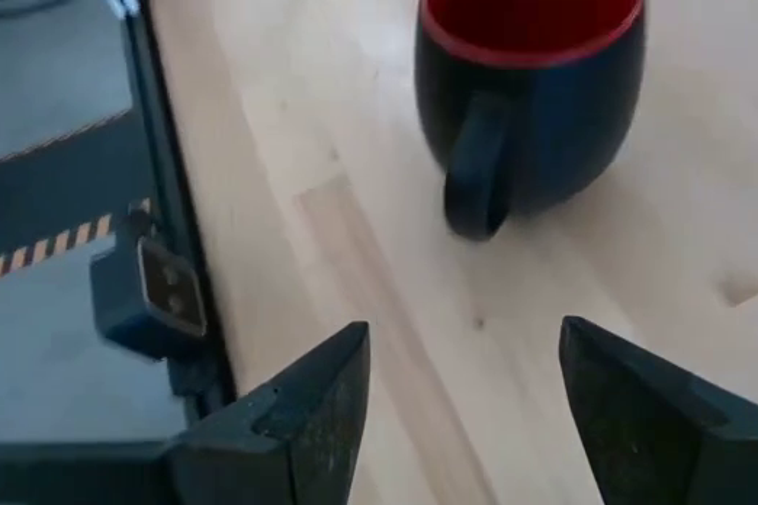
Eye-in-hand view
Query: With 12 o'clock as straight ahead, which is closer to the direction of the black mug for a viewer in front of the camera looking back at it: 9 o'clock or 3 o'clock? Answer in JSON.
Result: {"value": "9 o'clock"}
Query: After flipping this image so left swaps with right, is the black mug on the right or left? Answer in JSON.
Result: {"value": "left"}
